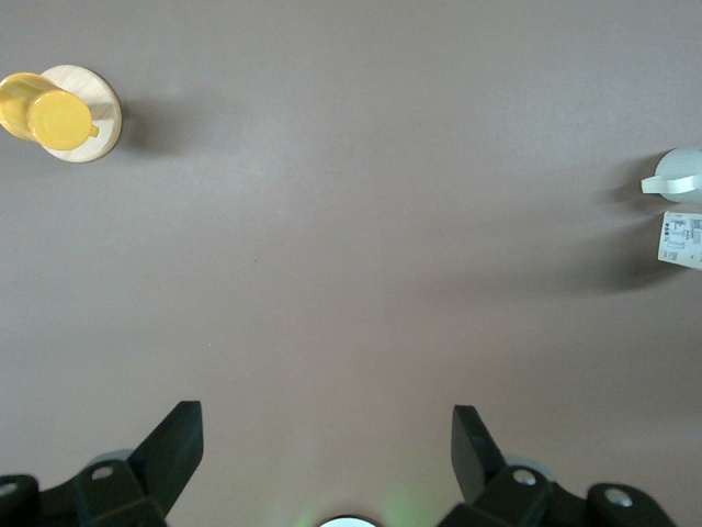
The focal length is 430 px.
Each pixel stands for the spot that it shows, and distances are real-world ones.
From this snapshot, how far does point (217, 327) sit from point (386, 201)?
323 millimetres

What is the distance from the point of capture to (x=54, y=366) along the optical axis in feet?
2.223

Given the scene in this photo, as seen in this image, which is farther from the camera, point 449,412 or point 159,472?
point 449,412

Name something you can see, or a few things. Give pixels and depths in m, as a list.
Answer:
- cup (677, 176): 0.543 m
- milk (682, 239): 0.561 m

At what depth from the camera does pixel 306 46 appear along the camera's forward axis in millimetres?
577

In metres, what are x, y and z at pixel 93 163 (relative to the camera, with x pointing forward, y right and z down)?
(0.615, -0.380, -0.153)

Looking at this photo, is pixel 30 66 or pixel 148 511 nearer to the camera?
pixel 148 511

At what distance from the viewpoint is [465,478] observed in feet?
0.422

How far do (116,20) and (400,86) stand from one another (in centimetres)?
40.0

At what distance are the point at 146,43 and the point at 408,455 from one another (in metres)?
0.729

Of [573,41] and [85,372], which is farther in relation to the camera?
[85,372]

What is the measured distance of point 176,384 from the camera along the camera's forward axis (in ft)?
2.226

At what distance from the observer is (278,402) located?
2.229ft

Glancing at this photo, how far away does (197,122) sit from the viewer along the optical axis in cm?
60.0

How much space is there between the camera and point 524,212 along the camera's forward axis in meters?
0.612

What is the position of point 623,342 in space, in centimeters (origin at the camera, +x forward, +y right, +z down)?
(64.4, 41.1, 11.3)

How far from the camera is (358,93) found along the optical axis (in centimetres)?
58.6

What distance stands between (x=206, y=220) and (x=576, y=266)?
0.550 m
